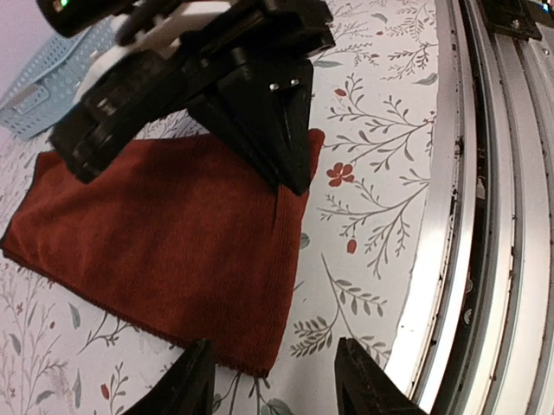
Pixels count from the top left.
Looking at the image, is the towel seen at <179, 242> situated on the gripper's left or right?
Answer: left
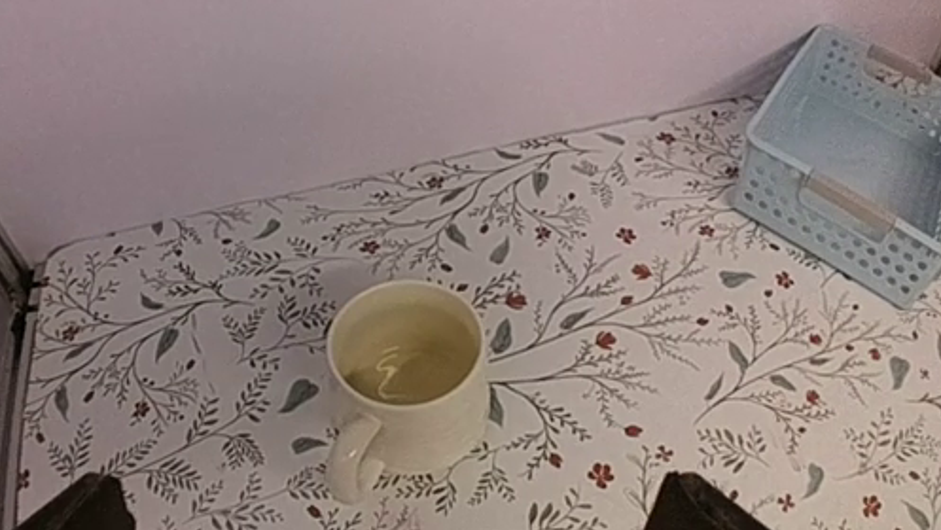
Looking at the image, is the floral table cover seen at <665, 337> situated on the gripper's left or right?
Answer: right
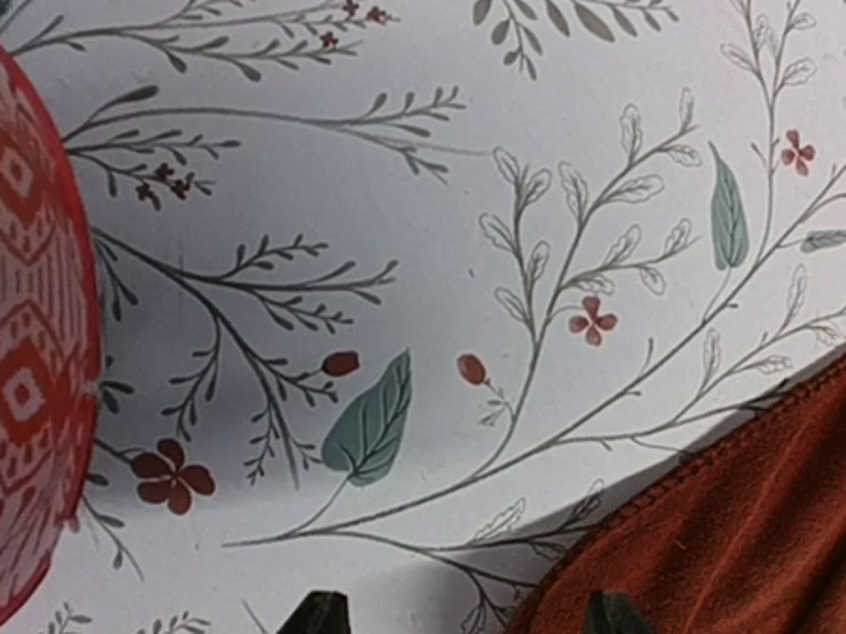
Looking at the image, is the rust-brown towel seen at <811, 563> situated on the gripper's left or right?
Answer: right
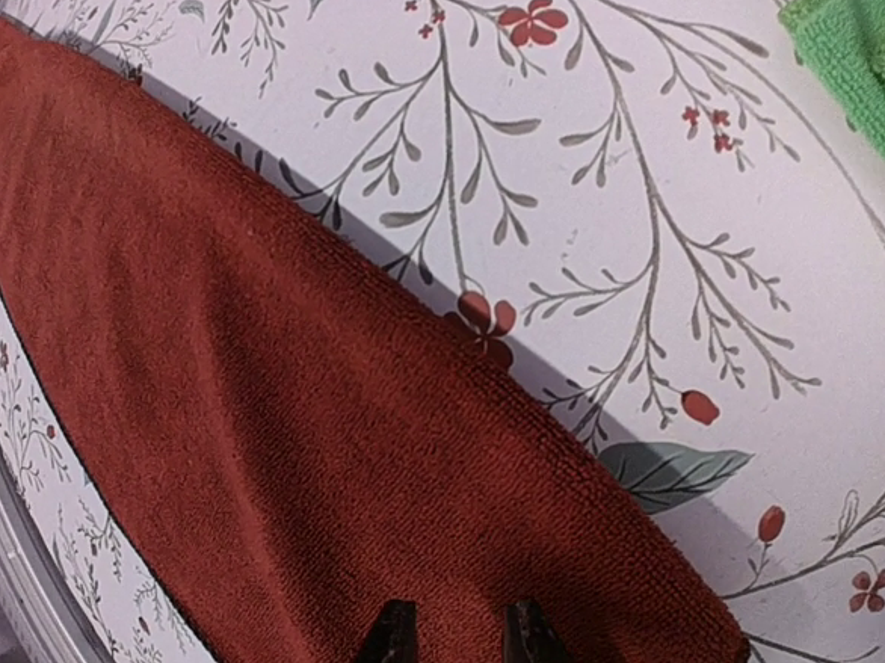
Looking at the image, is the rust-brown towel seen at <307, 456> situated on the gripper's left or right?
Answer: left
